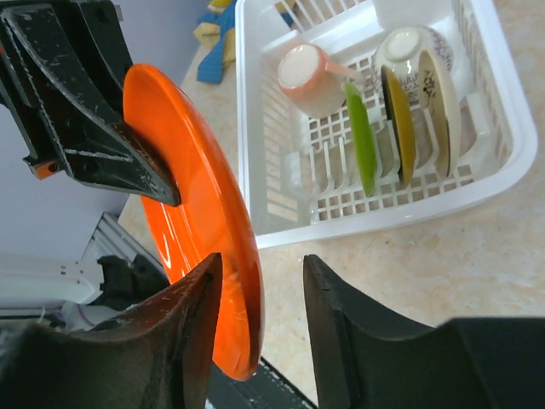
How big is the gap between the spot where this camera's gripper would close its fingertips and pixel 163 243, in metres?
0.11

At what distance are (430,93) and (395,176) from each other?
0.12 metres

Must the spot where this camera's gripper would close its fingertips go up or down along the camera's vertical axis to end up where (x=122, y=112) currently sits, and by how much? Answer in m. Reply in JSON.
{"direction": "up", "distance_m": 0.076}

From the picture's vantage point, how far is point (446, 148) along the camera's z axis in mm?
343

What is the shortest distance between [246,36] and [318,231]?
0.34 meters

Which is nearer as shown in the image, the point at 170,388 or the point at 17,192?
the point at 170,388

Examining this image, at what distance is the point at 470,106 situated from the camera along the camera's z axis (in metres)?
0.42

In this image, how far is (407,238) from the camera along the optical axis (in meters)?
0.45

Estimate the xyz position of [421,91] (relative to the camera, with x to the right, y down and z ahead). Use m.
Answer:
(0.198, -0.153, 0.439)

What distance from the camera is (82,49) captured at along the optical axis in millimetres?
192

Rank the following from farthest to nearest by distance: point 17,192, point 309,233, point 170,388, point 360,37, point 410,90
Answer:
point 17,192, point 360,37, point 410,90, point 309,233, point 170,388

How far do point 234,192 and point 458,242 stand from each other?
15.91 inches

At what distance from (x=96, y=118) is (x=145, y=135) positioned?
26mm

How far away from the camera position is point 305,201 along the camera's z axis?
533 millimetres

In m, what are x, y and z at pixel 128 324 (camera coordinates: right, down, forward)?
(-0.030, 0.024, 0.069)

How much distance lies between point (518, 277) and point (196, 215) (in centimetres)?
38.4

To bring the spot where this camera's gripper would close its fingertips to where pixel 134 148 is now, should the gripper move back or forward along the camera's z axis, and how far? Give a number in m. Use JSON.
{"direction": "forward", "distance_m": 0.033}

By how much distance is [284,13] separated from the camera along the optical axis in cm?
66.0

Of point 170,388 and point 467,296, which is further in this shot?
point 467,296

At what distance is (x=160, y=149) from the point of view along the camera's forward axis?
0.18m

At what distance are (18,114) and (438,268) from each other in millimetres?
447

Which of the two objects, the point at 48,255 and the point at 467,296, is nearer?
the point at 467,296

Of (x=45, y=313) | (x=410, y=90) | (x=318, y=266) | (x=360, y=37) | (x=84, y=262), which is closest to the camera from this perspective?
(x=318, y=266)

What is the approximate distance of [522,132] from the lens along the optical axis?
28.1 cm

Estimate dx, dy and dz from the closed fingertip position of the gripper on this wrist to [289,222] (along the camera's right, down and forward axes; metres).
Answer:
(0.030, 0.003, 0.348)

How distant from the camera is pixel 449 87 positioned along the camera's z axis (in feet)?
1.04

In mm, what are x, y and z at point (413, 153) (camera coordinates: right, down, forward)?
(152, -58, 359)
